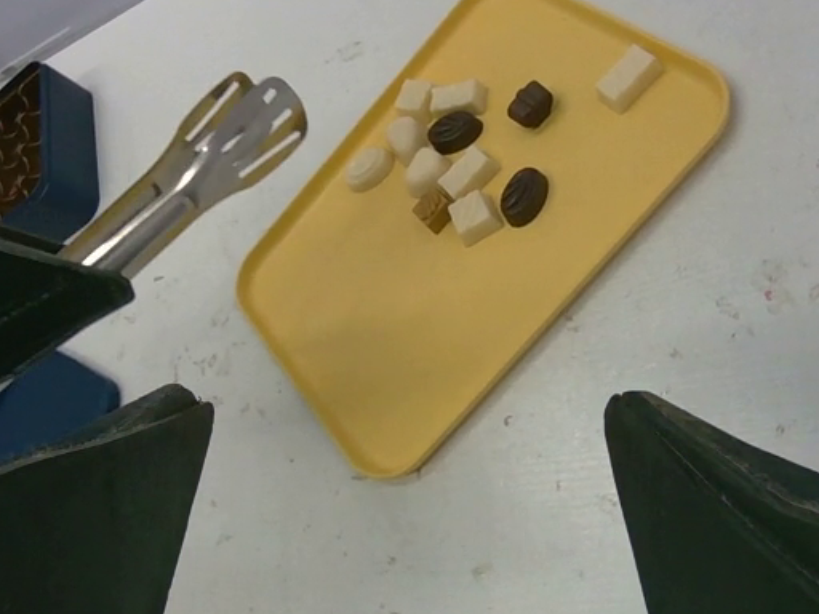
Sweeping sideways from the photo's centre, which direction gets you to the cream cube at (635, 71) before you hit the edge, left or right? right
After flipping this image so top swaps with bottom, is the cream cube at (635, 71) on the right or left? right
